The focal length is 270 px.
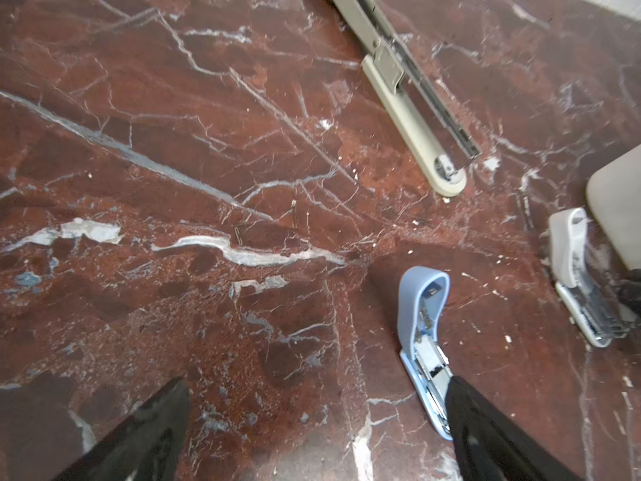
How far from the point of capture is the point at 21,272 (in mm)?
146

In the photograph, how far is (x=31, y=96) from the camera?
178 millimetres

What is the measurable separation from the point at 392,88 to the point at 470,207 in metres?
0.13

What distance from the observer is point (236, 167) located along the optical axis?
0.655 feet

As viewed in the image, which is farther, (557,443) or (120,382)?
(557,443)

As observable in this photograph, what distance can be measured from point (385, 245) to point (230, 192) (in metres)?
0.12

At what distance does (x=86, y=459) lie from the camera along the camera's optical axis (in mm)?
61

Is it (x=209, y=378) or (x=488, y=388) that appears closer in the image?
(x=209, y=378)

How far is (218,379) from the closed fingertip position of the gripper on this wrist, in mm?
85

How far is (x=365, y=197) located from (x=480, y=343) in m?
0.14

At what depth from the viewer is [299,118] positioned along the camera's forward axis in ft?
0.75

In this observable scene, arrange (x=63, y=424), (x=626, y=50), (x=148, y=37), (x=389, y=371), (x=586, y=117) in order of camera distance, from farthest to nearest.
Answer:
(x=626, y=50)
(x=586, y=117)
(x=148, y=37)
(x=389, y=371)
(x=63, y=424)

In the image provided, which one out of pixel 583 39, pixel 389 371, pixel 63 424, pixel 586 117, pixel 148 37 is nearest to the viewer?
pixel 63 424

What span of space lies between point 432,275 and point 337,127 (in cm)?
15.1

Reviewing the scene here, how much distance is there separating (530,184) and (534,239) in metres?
0.06

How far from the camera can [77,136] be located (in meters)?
0.18

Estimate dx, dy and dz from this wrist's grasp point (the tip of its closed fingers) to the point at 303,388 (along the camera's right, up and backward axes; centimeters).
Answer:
(-0.8, -3.3, -7.0)

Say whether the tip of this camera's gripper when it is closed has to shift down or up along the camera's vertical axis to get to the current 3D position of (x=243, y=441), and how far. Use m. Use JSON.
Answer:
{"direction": "down", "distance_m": 0.053}

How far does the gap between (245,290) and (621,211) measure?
350 mm

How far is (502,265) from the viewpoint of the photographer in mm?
235

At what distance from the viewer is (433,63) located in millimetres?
303

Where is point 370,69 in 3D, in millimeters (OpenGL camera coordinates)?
(49, 155, -263)

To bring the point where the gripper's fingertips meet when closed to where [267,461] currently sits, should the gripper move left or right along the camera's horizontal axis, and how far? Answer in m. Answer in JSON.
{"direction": "left", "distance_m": 0.027}

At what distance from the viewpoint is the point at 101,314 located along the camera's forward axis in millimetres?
150

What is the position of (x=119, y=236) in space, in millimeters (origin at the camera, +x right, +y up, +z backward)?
(-124, 2, -164)

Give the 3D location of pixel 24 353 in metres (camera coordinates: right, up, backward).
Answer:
(-0.151, -0.054, -0.136)
